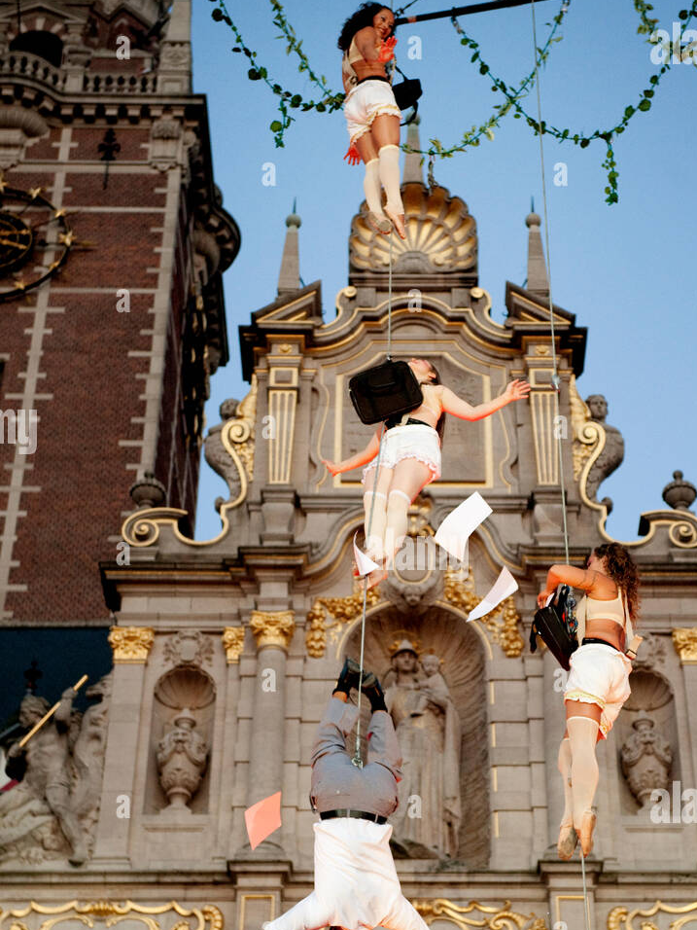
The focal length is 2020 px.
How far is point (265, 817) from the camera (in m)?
13.84
